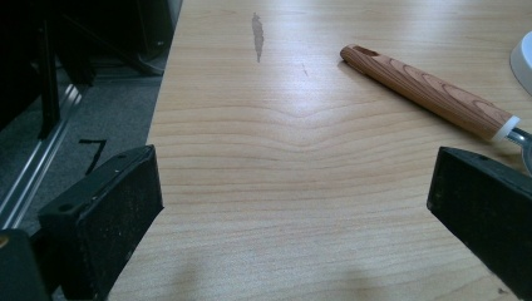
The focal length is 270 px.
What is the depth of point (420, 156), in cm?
15.7
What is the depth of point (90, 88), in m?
1.223
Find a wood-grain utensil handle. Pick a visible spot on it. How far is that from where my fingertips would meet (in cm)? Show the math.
Where the fingertips would meet: pixel (290, 155), depth ≈ 11.2 cm
Wood-grain utensil handle: pixel (458, 105), depth ≈ 16.4 cm
Ahead = object depth - fingertip depth = 16.4 - 11.2 = 5.2 cm
Right of the fingertips ≈ 10.7 cm
Down from the fingertips ≈ -2.9 cm
Distance = √(ahead² + right² + down²) = √(5.2² + 10.7² + (-2.9)²) = 12.2 cm
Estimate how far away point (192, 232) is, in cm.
12.2
